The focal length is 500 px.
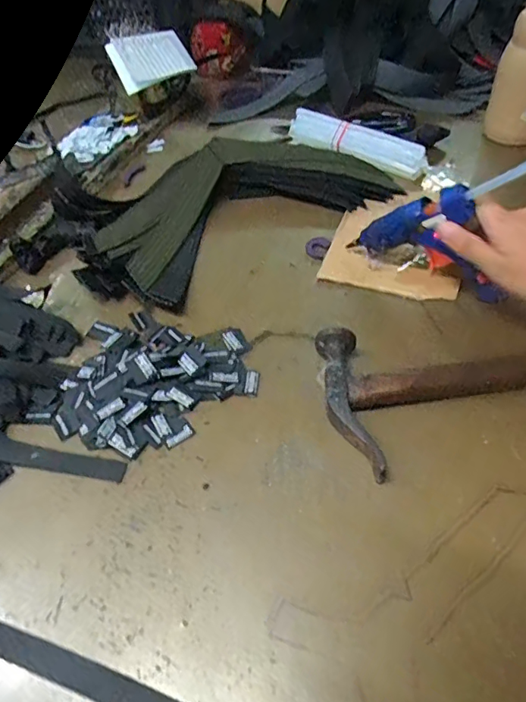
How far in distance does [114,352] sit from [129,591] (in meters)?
0.195

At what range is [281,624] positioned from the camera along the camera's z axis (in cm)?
28.4

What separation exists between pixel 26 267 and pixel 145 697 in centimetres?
41.7

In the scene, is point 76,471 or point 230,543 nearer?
point 230,543

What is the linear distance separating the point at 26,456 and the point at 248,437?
16.5cm

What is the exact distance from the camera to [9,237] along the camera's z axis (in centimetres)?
52.6

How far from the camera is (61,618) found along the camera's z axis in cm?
29.3

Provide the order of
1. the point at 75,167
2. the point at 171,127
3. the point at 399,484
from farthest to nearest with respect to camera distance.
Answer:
the point at 171,127 > the point at 75,167 > the point at 399,484

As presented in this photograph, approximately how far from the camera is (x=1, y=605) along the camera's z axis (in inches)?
11.83

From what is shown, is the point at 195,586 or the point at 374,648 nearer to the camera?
the point at 374,648

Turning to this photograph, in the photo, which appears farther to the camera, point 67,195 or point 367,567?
point 67,195

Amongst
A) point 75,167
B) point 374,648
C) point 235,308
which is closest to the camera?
point 374,648

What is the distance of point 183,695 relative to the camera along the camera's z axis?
26.4cm

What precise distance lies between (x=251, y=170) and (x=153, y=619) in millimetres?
459

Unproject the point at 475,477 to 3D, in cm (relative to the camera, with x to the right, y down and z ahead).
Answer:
(14.4, 8.6, 33.5)

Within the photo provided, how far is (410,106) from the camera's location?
70.3 cm

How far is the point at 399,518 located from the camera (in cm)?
32.2

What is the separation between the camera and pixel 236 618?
28.7 centimetres

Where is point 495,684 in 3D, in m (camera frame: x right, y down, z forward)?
(0.120, 0.173, 0.256)

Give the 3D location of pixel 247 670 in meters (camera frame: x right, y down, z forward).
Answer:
(-0.008, 0.174, 0.270)

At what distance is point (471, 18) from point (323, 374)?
708 mm

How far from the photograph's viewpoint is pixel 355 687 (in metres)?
0.262

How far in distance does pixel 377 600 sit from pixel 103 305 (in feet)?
1.130
